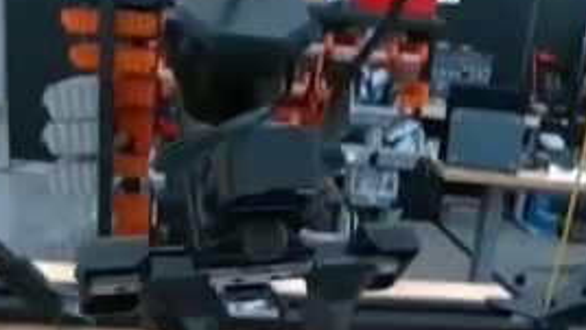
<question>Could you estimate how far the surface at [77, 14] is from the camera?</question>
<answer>The camera is 2612 mm from the surface at [77, 14].</answer>
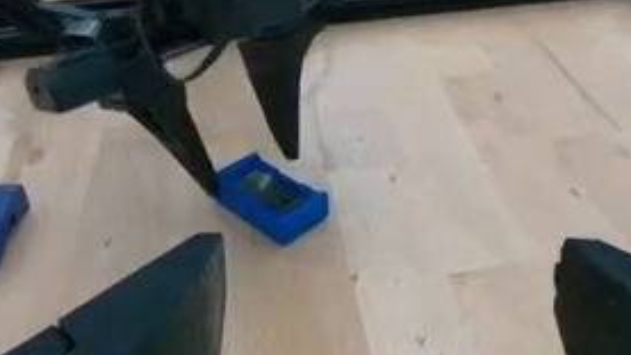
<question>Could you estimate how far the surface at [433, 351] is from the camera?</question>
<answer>The camera is 325 mm from the surface at [433, 351].</answer>
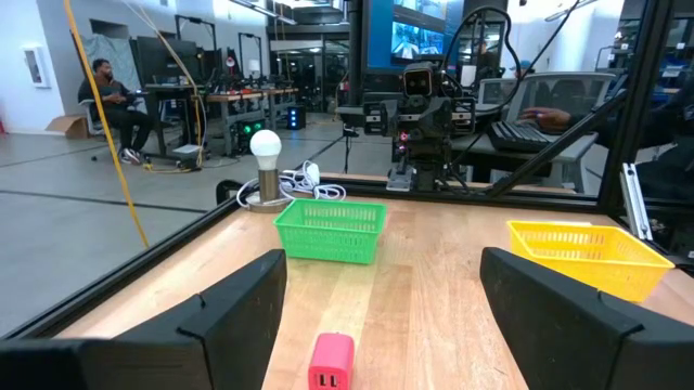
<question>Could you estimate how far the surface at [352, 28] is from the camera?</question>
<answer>The camera is 1122 mm from the surface at [352, 28].</answer>
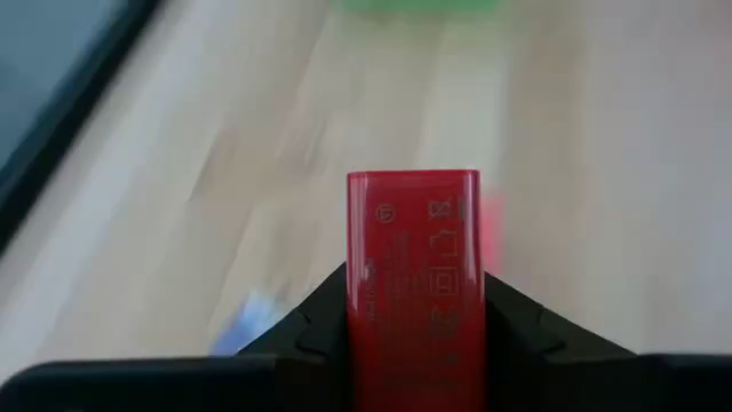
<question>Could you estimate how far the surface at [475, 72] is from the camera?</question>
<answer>The camera is 267 mm from the surface at [475, 72].</answer>
